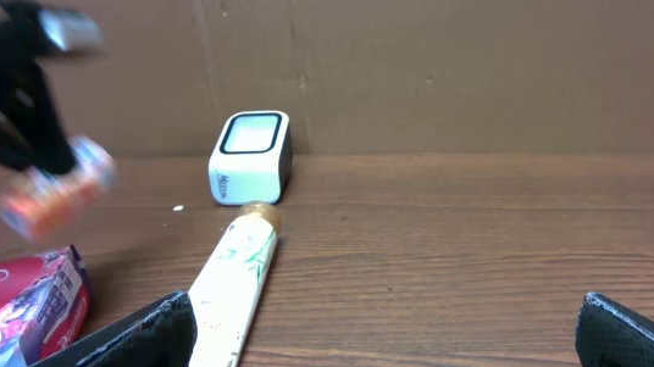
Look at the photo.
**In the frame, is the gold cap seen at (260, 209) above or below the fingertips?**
above

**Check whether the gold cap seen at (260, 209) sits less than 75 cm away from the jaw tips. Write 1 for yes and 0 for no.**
1

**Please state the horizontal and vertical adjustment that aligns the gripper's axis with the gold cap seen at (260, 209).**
left: 13.3 cm, down: 14.4 cm

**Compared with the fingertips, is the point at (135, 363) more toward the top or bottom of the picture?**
bottom

